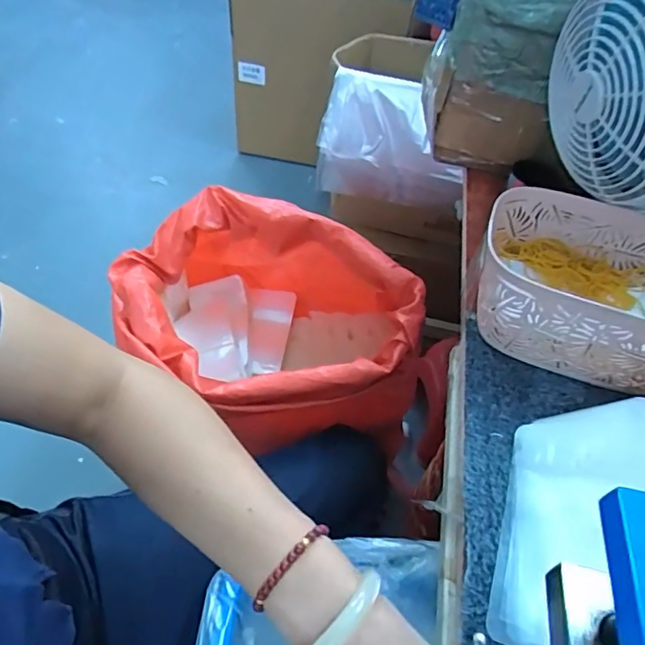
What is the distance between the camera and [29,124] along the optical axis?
1855 mm

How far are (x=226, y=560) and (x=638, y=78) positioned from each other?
49.4 cm

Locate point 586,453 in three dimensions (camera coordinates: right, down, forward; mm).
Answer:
(215, 107, 421)

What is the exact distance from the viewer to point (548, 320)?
460 mm

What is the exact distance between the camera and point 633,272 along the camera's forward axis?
559mm

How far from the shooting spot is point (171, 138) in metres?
1.907

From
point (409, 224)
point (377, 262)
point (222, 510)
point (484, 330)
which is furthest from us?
point (409, 224)

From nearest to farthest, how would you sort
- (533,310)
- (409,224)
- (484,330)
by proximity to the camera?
(533,310), (484,330), (409,224)

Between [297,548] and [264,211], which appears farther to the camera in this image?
[264,211]

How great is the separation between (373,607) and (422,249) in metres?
1.116

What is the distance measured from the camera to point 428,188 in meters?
1.196

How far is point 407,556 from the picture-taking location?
49.8cm

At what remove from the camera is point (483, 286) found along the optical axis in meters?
0.490

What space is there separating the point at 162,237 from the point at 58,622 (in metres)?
0.492

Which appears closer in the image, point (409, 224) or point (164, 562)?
point (164, 562)

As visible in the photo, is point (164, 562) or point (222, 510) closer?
point (222, 510)

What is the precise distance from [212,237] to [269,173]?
1.031 m

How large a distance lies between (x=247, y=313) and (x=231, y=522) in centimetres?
57.7

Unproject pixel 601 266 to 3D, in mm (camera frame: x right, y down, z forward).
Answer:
(296, -60, 548)

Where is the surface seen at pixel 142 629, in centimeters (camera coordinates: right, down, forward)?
(-17.8, 30.4, 51.2)

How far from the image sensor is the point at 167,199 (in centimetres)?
171.1

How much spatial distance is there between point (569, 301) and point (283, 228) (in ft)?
1.307

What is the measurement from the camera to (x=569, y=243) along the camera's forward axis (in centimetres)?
57.6
